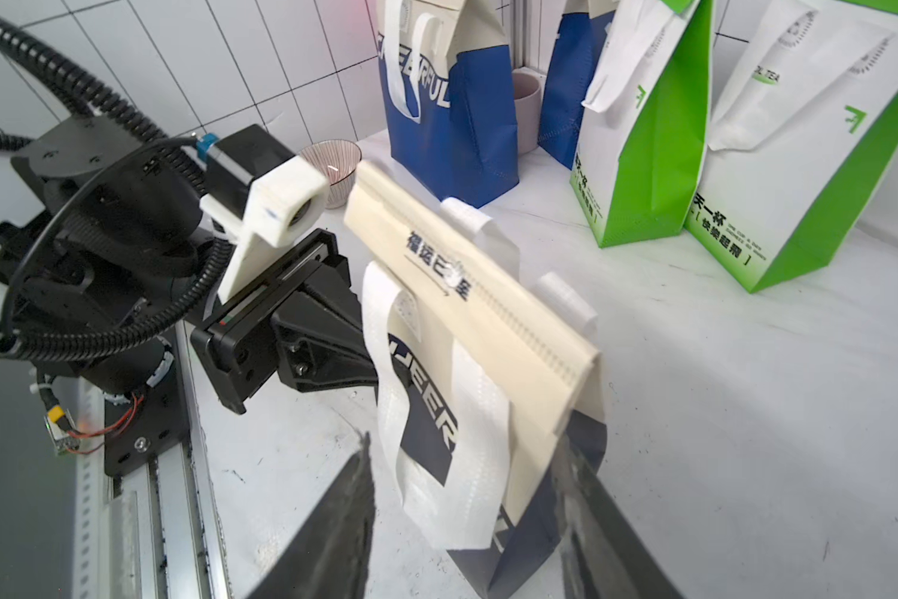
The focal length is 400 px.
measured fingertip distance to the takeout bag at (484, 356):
3.6 centimetres.
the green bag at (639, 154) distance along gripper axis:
33.3 centimetres.
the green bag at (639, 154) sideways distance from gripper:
Right 17.4 centimetres.
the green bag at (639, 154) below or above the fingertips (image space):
Above.
